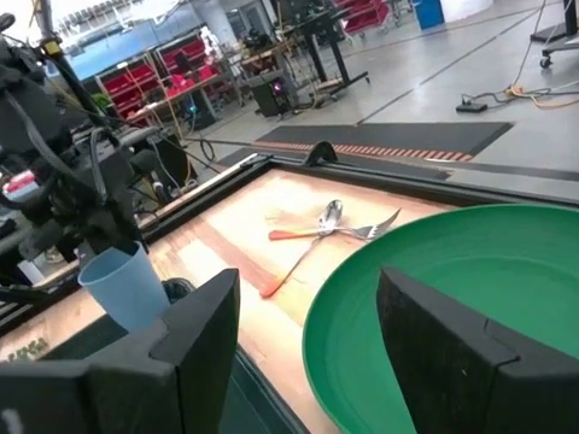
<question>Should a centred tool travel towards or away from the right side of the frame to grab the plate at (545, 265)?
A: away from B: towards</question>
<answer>B: towards</answer>
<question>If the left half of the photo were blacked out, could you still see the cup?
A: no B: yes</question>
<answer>A: no</answer>
